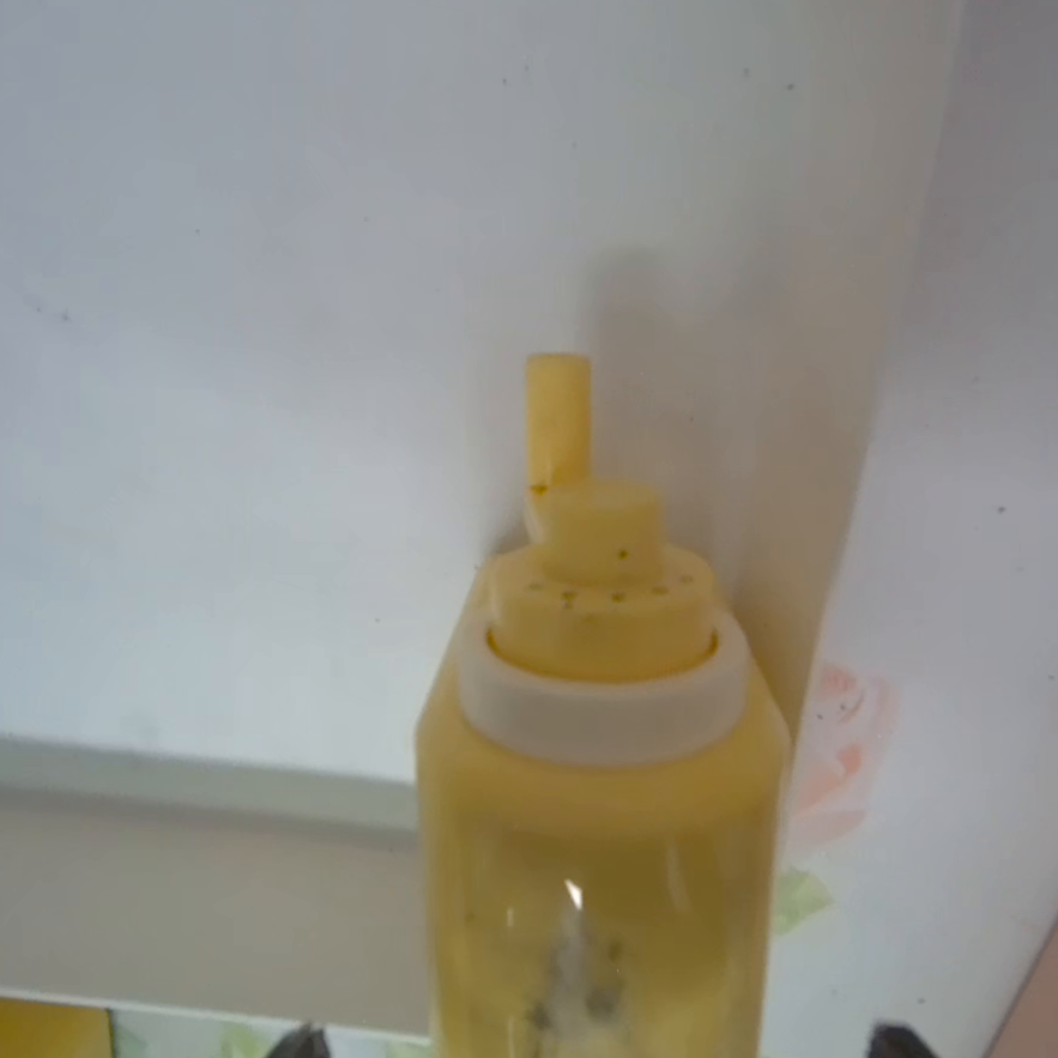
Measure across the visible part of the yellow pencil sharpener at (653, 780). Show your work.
Physical span ≈ 4.3 cm
Edge pixels: (416, 755), (783, 794)
Span in the image = √((783 - 416)² + (794 - 755)²) = 369 px
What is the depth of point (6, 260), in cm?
14.5
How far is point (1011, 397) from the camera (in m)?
0.150
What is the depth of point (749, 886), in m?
0.096
